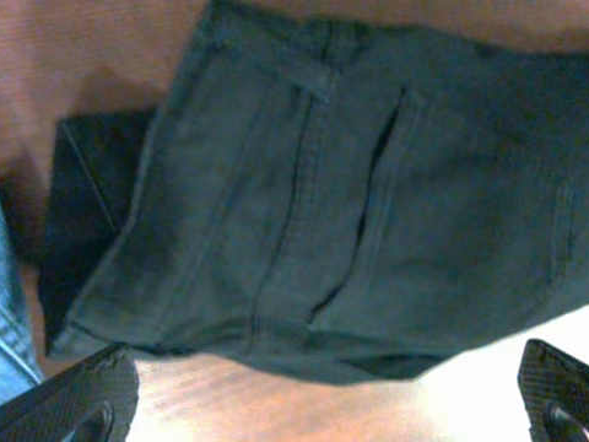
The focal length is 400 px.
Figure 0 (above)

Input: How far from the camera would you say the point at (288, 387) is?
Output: It's roughly 29.6 cm from the lens.
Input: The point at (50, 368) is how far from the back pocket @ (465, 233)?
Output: ~28.7 cm
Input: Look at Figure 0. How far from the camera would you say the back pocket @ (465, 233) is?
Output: 27.1 cm or so.
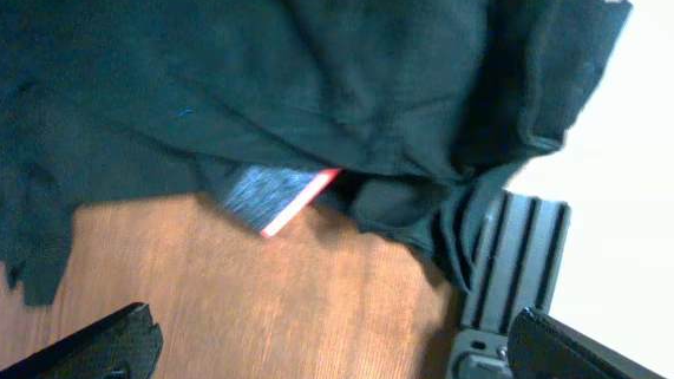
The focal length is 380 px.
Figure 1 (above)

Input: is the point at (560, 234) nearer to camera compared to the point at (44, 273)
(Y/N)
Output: Y.
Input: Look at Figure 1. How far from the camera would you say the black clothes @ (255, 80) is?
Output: About 25.9 cm.
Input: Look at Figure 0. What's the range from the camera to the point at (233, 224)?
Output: Its depth is about 24.3 cm.
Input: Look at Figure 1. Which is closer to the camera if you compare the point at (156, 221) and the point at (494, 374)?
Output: It's the point at (494, 374).
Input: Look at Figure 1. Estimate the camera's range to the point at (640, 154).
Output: 27.7 cm from the camera.
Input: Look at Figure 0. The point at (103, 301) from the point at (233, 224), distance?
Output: Around 8.5 cm.
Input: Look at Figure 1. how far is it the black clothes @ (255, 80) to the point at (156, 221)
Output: Somewhere around 14.6 cm.
